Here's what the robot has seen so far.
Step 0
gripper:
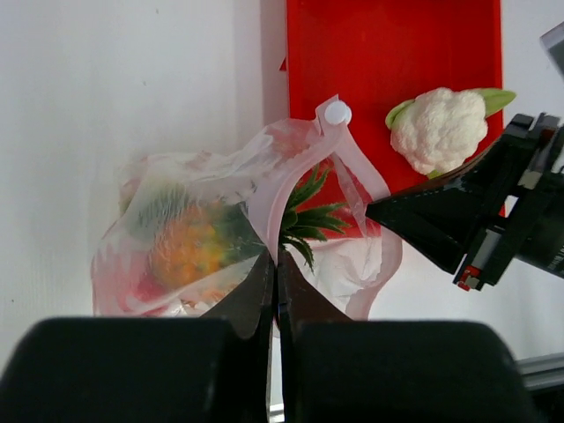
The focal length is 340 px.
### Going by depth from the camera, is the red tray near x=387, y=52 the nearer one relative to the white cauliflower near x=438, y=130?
no

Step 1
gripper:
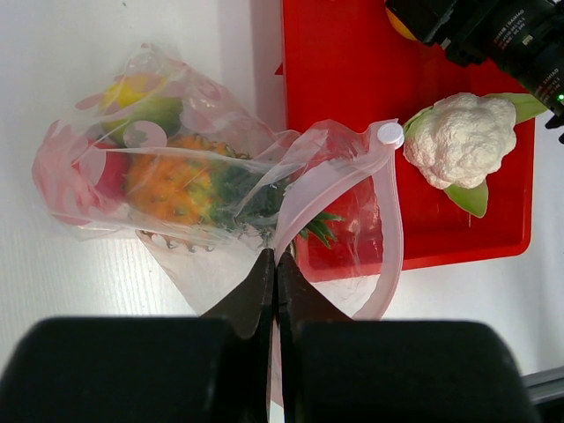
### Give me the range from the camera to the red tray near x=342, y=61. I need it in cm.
Around 40.5 centimeters.

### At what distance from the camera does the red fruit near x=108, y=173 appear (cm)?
31.0 centimeters.

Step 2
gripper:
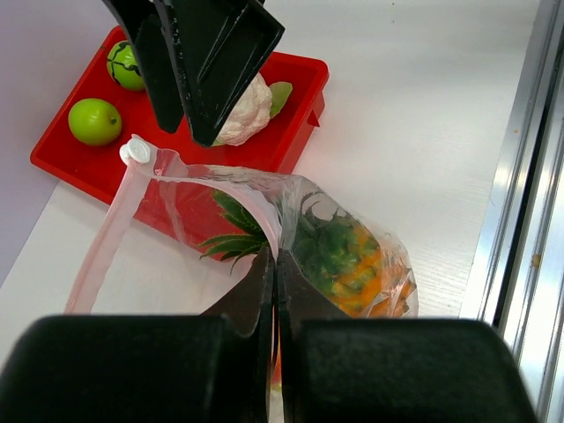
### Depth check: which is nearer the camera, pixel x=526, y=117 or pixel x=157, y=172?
That's pixel x=157, y=172.

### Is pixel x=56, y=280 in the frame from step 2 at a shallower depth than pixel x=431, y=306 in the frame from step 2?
no

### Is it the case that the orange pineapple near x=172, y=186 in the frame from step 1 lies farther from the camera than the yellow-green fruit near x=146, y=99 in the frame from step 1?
no

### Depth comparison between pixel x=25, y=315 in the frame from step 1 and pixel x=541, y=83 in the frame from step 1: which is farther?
Looks like pixel x=25, y=315 in the frame from step 1.

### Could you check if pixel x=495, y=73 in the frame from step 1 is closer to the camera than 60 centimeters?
yes

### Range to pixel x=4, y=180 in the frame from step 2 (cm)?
Depth: 56.8 centimeters.

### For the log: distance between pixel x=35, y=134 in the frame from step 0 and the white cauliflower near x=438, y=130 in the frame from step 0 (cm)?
Estimated: 48.6 centimeters.

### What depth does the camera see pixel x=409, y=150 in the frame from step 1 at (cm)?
That's 41.2 centimeters.

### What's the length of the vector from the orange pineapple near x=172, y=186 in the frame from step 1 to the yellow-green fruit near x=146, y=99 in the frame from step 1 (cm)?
The distance is about 11.7 centimeters.

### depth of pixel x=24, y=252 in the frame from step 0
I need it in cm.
Looks like 39.2 centimeters.

